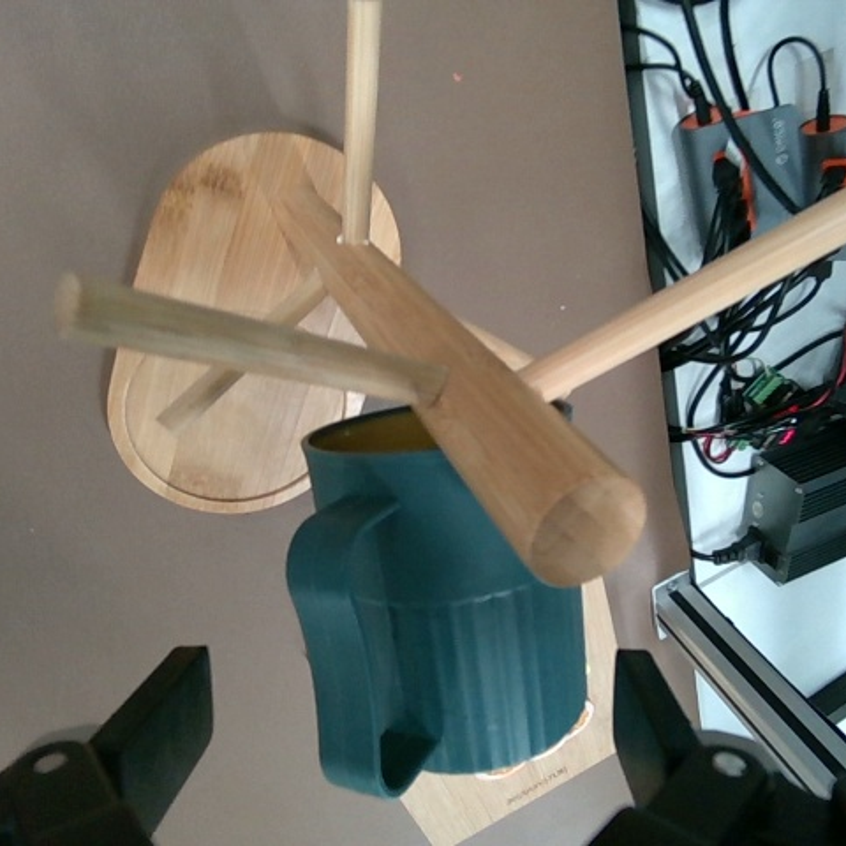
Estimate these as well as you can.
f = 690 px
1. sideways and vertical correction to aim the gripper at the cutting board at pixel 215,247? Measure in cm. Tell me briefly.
10.9cm to the left and 13.8cm up, roughly.
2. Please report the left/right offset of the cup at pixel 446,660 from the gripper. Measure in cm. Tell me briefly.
Something like 0.8cm to the right.
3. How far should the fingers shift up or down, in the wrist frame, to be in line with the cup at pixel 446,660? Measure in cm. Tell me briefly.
That's 0.1cm up, gripper frame.
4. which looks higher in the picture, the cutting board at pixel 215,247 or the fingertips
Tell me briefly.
In the picture, the cutting board at pixel 215,247 appears higher than the fingertips.
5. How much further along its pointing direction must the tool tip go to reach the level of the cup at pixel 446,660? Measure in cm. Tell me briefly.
The cup at pixel 446,660 is 1.4cm ahead.
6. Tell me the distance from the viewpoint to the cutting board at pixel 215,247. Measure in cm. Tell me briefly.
Around 33.9cm.
